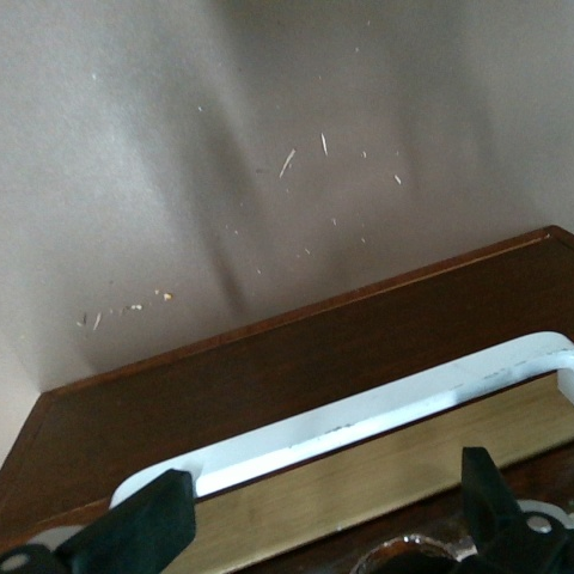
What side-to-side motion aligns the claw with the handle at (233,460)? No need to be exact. Left by 31 mm
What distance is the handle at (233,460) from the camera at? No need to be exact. 157 mm
